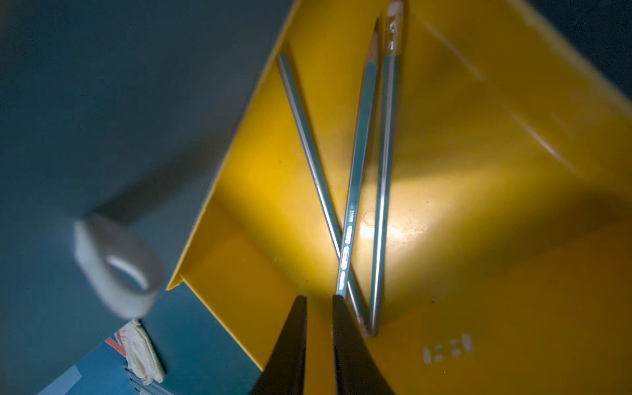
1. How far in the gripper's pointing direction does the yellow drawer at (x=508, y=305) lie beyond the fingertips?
0.9 centimetres
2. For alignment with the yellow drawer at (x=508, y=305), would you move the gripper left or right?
right
